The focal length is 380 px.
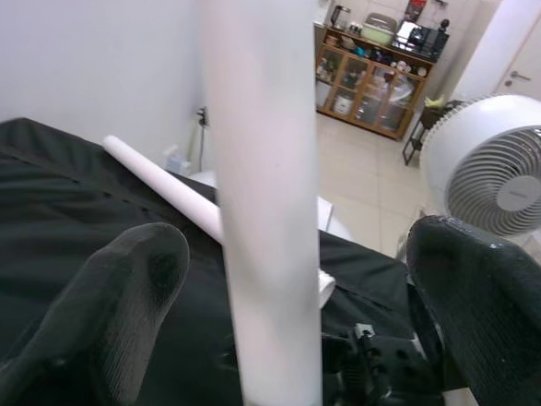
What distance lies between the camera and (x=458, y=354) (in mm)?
79

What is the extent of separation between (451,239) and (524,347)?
27 mm

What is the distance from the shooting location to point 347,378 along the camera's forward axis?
7.48 inches

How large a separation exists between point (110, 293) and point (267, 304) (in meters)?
0.087

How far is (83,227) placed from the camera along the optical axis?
16.26 inches

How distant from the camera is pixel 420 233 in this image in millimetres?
95

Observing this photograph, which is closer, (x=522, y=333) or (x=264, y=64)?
(x=522, y=333)

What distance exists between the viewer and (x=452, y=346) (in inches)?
3.19

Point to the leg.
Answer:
(261, 189)

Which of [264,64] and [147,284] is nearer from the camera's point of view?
[147,284]

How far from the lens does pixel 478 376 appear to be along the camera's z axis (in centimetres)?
7.1

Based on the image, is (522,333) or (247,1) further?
(247,1)

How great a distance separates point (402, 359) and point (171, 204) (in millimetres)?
380

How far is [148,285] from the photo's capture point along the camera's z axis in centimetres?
7.9

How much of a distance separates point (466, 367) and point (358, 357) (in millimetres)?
120

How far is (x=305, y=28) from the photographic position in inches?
4.53

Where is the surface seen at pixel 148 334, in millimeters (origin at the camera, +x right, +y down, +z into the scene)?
(-26, 29, 80)

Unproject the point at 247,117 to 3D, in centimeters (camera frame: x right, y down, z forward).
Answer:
(-0.7, -2.7, 11.9)

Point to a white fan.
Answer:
[495, 171]
